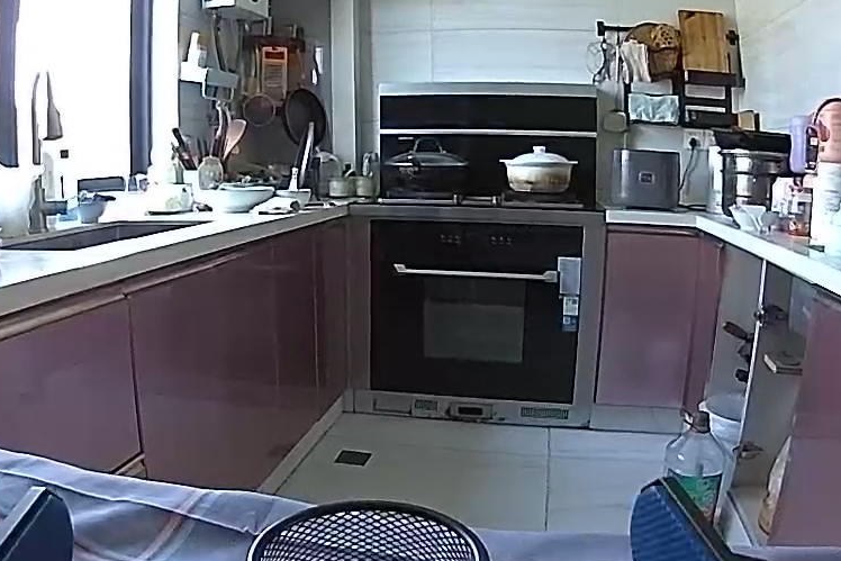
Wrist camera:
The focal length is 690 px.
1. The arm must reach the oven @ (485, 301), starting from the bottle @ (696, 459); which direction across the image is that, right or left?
left
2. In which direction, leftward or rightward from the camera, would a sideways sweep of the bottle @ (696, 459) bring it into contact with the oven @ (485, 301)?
leftward
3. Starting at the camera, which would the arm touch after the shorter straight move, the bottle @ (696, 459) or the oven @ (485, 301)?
the bottle
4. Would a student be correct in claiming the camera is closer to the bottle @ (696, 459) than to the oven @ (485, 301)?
yes
